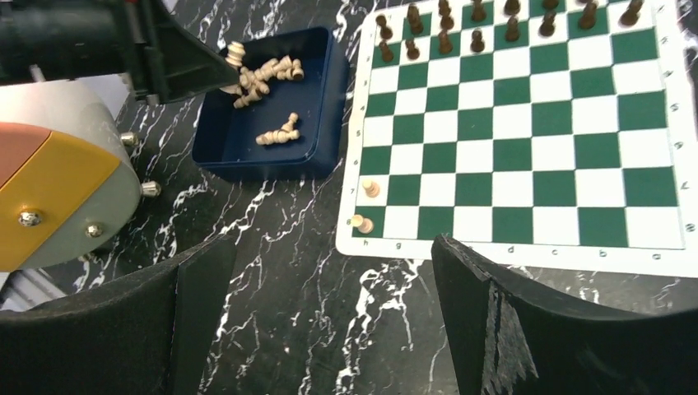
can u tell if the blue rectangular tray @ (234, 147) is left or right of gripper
Hmm, left.
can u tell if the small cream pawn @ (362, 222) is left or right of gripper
Hmm, right.
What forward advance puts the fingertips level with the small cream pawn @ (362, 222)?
141mm along the approach axis.
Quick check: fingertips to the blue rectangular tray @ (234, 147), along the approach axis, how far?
Roughly 308mm ahead of the tips.
